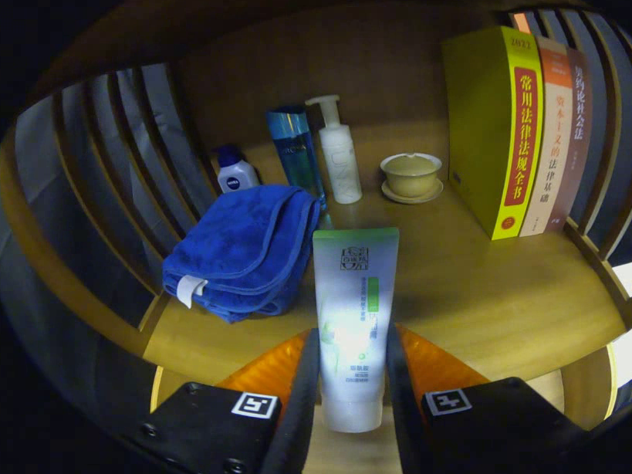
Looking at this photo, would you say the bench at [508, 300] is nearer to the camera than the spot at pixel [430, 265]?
Yes.
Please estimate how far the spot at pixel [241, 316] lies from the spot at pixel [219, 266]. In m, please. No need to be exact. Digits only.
0.06
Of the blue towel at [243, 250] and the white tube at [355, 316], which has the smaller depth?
white tube
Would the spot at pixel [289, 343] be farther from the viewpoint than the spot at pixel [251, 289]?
No.
